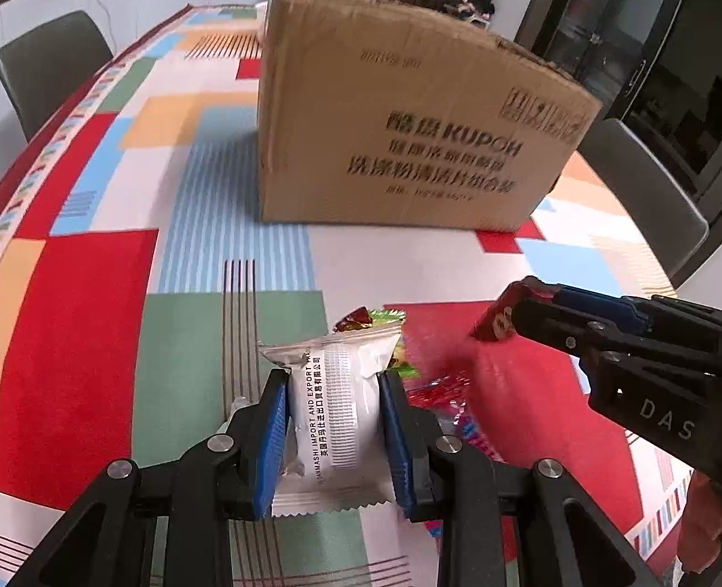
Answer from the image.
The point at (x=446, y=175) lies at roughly 8.7 in from the camera.
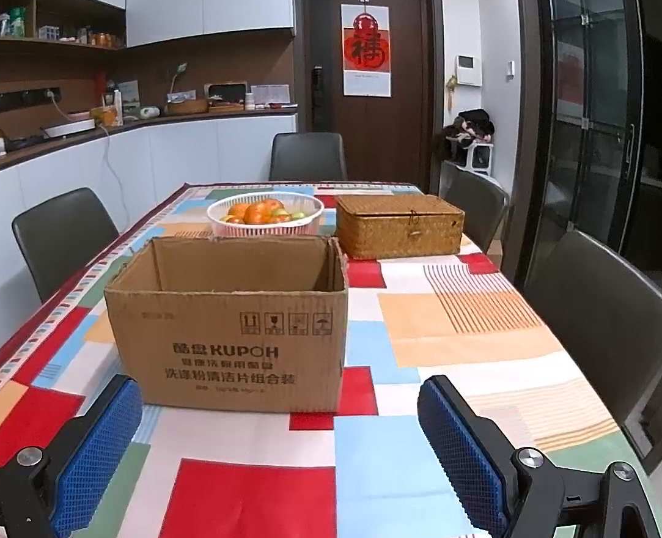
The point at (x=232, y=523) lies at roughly 10.3 in from the camera.
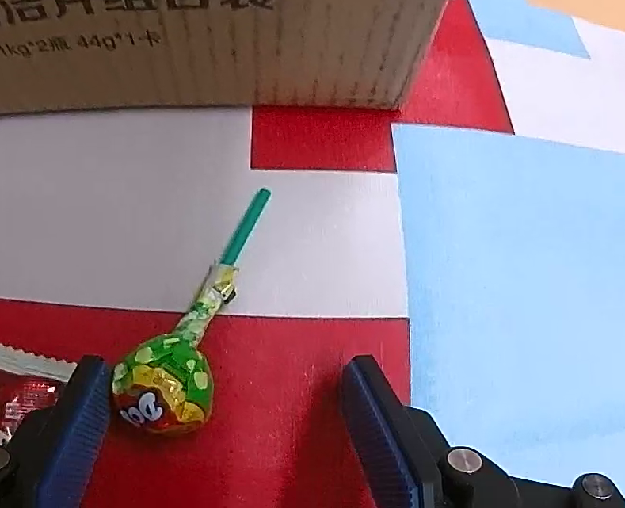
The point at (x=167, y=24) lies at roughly 4.5 in from the camera.
